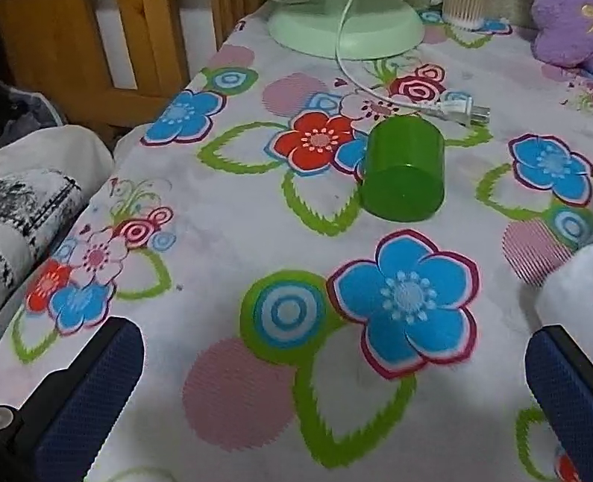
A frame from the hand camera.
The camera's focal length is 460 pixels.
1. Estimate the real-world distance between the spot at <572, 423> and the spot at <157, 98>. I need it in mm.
Just about 744 mm.
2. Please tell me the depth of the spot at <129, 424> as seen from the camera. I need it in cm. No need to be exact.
21 cm or so.
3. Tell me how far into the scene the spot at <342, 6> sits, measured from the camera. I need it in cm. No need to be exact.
Looks like 44 cm.
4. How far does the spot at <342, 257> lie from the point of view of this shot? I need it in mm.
The spot at <342, 257> sits about 271 mm away.
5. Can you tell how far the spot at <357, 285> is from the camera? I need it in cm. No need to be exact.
It's about 26 cm away.
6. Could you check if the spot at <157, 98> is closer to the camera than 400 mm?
No.
